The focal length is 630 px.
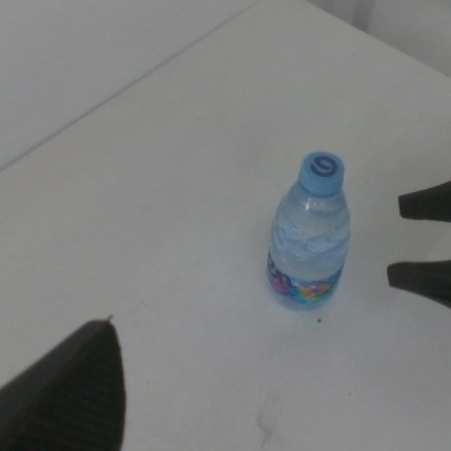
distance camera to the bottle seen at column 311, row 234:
478 millimeters.
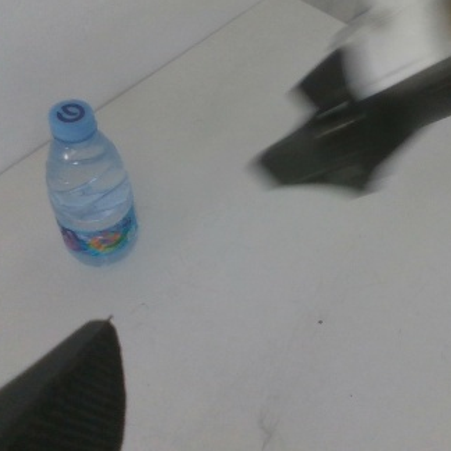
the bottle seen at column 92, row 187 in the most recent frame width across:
59 millimeters.
